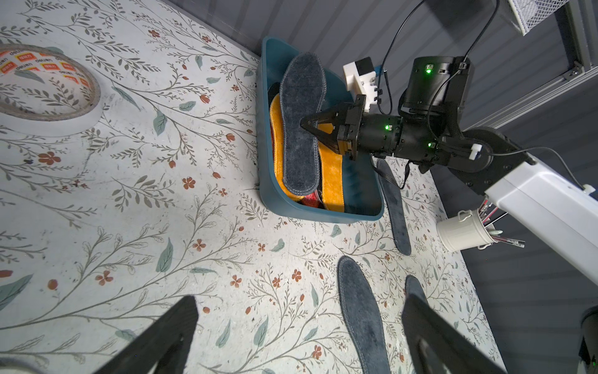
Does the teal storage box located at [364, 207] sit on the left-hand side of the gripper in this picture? no
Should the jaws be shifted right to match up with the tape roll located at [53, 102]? no
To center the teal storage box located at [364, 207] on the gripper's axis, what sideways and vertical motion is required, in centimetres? Go 13 centimetres right and 13 centimetres down.
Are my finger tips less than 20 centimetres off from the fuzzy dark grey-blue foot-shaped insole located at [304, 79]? no
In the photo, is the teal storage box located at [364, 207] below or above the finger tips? In the photo, the teal storage box located at [364, 207] is above the finger tips.
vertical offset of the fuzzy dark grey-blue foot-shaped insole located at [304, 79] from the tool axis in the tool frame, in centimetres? Move the gripper 8 centimetres up.
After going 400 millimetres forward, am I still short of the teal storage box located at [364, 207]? no
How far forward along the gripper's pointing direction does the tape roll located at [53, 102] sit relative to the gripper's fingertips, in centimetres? I'd say 18 centimetres.
